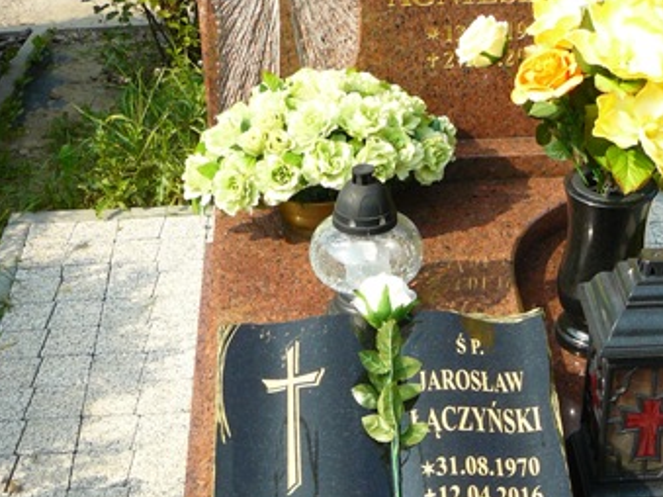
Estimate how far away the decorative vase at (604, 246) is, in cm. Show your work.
Endpoints: (610, 192), (583, 353)
Actual size ≈ 27.6 cm
Apparent size = √((610 - 583)² + (353 - 192)²) = 163 px
Focal length ≈ 1300 px
Distance = focal length × actual size / apparent size = 1300 × 27.6 / 163 = 220.1 cm
